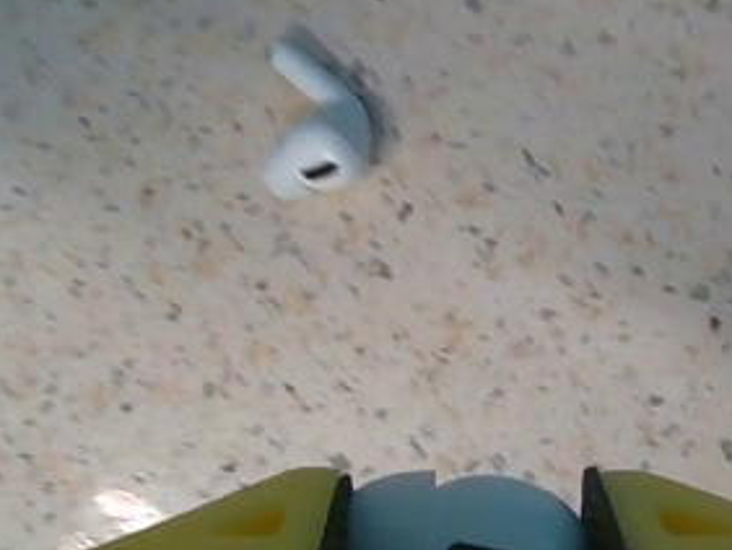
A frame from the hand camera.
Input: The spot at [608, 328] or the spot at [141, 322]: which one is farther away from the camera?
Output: the spot at [141, 322]
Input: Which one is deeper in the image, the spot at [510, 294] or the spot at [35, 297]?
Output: the spot at [35, 297]
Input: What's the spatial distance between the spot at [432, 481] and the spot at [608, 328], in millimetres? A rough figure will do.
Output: roughly 95 millimeters
